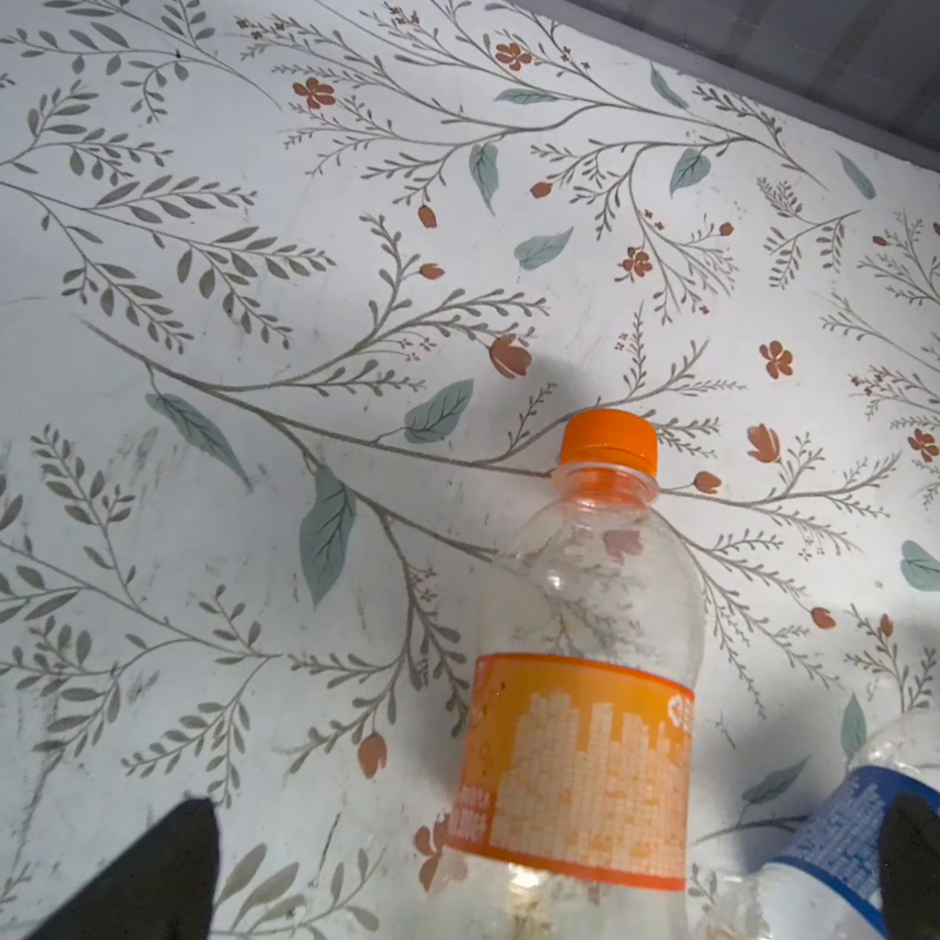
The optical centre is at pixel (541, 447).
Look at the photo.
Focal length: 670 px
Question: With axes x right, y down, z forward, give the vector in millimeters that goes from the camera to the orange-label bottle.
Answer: (6, 68, 149)

